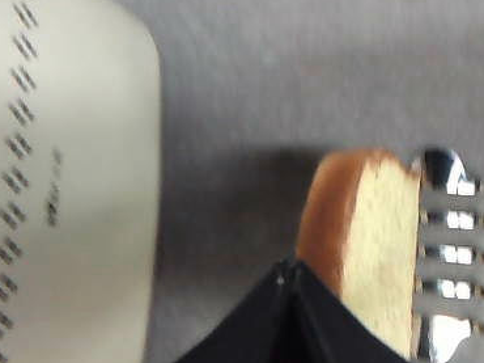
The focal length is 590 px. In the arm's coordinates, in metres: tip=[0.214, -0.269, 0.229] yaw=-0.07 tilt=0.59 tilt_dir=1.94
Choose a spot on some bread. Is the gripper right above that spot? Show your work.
Bread: pixel (356, 237)
Going straight down, the gripper lands at: (371, 285)
Offset right in the picture ≈ -0.002 m
Offset up in the picture ≈ 0.017 m
Picture right, in the arm's axes = (cos(yaw), sin(yaw)) = (cos(-0.07), sin(-0.07)) = (0.998, -0.070)
Picture up, in the arm's axes = (-sin(yaw), cos(yaw)) = (0.070, 0.998)
Move = offset right * picture right + offset up * picture up = -0.002 * (0.998, -0.070) + 0.017 * (0.070, 0.998) = (-0.001, 0.017) m
New position = tip + move = (0.214, -0.269) + (-0.001, 0.017) = (0.213, -0.252) m
Length of the move = sqrt((-0.001)^2 + 0.017^2) = 0.017 m
Lined up (within 0.02 m)? 0.017 < 0.02, so yes
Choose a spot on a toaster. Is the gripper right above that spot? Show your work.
Toaster: pixel (11, 97)
Going straight down, the gripper lands at: (371, 285)
Offset right in the picture ≈ -0.128 m
Offset up in the picture ≈ 0.070 m
Picture right, in the arm's axes = (cos(yaw), sin(yaw)) = (cos(-0.07), sin(-0.07)) = (0.998, -0.070)
Picture up, in the arm's axes = (-sin(yaw), cos(yaw)) = (0.070, 0.998)
Move = offset right * picture right + offset up * picture up = -0.128 * (0.998, -0.070) + 0.070 * (0.070, 0.998) = (-0.123, 0.079) m
New position = tip + move = (0.214, -0.269) + (-0.123, 0.079) = (0.091, -0.190) m
Length of the move = sqrt((-0.123)^2 + 0.079^2) = 0.146 m
Lined up (within 0.02 m)? 0.146 >= 0.02, so no
